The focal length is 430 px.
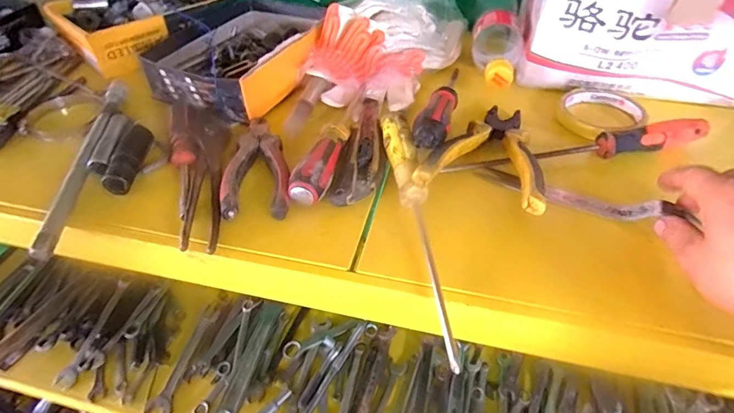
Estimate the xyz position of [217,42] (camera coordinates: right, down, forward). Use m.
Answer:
(-0.200, -0.220, 0.574)

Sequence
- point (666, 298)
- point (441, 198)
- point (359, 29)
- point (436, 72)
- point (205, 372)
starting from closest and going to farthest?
point (666, 298) → point (441, 198) → point (359, 29) → point (436, 72) → point (205, 372)

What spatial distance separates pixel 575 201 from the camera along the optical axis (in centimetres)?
37.8

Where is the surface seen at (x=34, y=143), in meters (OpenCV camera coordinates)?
(-0.349, -0.067, 0.450)

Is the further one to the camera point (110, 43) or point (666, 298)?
point (110, 43)

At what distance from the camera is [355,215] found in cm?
36.6

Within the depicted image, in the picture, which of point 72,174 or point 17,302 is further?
point 17,302

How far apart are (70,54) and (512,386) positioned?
874 mm

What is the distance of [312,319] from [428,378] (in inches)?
10.17

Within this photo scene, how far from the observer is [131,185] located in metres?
0.39

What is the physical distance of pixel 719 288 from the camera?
0.832 feet

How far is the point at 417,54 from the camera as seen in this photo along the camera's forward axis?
1.676ft

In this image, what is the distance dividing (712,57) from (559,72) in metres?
0.15

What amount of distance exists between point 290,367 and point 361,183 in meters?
0.55

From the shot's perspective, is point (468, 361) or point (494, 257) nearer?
point (494, 257)

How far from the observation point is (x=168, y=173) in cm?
40.8

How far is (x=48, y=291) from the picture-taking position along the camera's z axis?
90.4 centimetres

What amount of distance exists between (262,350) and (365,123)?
1.830 feet

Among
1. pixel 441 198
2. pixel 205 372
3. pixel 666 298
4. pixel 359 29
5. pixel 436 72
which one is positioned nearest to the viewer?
pixel 666 298

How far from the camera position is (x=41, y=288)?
91.3 cm

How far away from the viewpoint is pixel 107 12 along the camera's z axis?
58.2 cm

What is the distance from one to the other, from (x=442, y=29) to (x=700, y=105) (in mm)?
319

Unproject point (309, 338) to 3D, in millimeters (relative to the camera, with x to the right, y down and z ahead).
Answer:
(-116, 264, 857)
